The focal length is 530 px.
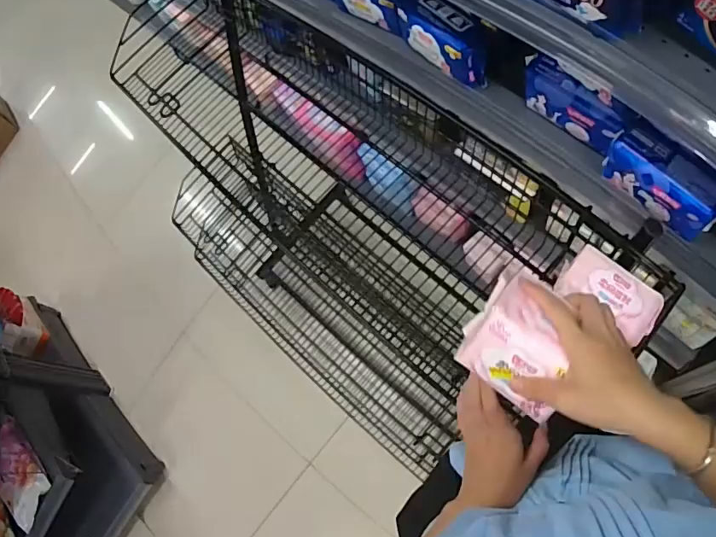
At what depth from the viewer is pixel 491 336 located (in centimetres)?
41.9

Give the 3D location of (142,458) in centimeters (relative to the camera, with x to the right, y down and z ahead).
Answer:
(-70.6, 56.5, 148.1)

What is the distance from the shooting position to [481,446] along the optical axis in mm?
481

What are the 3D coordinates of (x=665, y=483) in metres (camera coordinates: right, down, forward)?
(0.227, 0.164, 0.323)

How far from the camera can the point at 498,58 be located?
0.649 m

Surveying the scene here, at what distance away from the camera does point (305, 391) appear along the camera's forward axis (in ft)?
4.760

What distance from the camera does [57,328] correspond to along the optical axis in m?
1.729

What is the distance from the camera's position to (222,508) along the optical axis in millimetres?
1448

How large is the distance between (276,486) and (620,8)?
1420 mm

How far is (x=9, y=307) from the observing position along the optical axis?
1.528 meters

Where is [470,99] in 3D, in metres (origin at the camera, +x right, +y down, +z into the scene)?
(0.149, -0.240, 0.700)

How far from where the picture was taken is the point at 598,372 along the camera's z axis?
359 millimetres

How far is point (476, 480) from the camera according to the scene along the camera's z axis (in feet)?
1.572
